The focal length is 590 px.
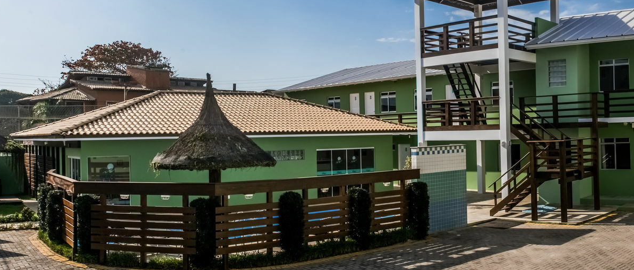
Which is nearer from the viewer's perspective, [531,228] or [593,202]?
[531,228]

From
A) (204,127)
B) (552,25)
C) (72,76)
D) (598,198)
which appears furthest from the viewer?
(72,76)

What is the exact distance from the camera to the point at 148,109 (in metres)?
19.3

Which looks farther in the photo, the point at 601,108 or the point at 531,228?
the point at 601,108

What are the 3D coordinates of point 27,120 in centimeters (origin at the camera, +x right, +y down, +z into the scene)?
(-1702, -93, 3727)

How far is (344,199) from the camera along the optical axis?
12128 millimetres

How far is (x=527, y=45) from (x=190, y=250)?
43.4 ft

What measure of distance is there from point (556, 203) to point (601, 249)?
693cm

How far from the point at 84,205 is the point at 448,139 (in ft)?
39.0

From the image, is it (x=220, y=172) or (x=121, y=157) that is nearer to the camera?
(x=220, y=172)

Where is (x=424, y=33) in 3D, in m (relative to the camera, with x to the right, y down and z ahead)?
(3.71, -3.51, 19.83)

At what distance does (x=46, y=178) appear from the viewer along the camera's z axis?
1597cm

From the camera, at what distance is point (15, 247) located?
1379 cm

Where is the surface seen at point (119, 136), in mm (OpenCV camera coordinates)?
(-5131, 11, 16175)

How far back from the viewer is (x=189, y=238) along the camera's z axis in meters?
10.9

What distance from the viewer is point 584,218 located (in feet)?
49.9

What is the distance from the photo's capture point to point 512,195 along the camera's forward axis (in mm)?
15920

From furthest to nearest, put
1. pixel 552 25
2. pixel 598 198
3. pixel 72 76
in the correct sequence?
1. pixel 72 76
2. pixel 552 25
3. pixel 598 198

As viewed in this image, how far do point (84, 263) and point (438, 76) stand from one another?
1720 centimetres

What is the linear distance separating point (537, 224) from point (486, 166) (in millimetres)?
7544

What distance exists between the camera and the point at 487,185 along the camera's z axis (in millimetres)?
21788

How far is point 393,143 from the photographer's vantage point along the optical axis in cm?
2318

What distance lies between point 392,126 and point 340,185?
9.10 metres
